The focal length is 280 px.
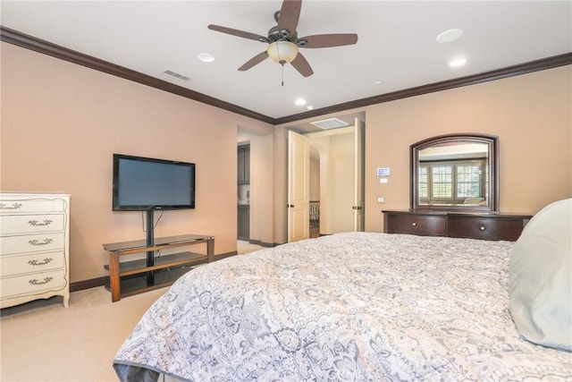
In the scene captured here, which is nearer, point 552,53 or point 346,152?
point 552,53

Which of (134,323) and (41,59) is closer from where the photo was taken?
(134,323)

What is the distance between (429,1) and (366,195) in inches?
112

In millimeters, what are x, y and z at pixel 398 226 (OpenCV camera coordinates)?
(1612, 514, 3953)

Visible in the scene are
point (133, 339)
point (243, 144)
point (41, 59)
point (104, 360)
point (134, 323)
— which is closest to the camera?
point (133, 339)

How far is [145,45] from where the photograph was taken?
3.00m

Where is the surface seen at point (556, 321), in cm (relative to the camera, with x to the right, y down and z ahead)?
(67, 32, 68)

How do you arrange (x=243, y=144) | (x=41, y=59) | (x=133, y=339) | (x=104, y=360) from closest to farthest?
(x=133, y=339)
(x=104, y=360)
(x=41, y=59)
(x=243, y=144)

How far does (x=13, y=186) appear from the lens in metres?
2.80

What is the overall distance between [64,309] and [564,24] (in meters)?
5.55

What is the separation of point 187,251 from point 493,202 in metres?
4.33

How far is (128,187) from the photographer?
11.1 feet

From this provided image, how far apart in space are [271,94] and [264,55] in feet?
6.00

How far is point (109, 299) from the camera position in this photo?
2975 millimetres

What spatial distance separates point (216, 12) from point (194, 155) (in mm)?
2350

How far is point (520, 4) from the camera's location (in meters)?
2.36

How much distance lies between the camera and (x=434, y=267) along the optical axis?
143cm

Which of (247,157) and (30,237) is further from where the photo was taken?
(247,157)

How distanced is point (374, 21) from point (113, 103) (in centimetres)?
322

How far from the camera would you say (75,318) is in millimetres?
2482

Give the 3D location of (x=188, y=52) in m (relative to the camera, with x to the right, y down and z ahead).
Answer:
(-1.12, -1.59, 3.16)

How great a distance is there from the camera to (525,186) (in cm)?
343

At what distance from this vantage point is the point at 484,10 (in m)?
2.42
